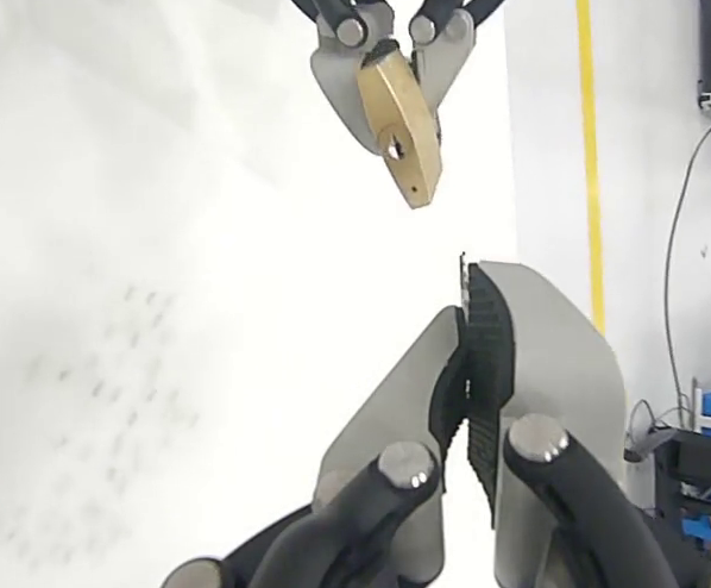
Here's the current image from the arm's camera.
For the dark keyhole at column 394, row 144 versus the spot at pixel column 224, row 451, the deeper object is the spot at pixel column 224, row 451.
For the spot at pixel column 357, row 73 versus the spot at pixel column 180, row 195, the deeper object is the spot at pixel column 180, row 195.
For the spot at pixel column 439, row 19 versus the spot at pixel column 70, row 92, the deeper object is the spot at pixel column 70, row 92.
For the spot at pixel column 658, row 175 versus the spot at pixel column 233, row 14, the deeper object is the spot at pixel column 658, row 175.
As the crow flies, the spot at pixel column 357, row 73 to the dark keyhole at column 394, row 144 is 1.0 inches.
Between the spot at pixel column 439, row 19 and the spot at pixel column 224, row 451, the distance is 10.8 inches.
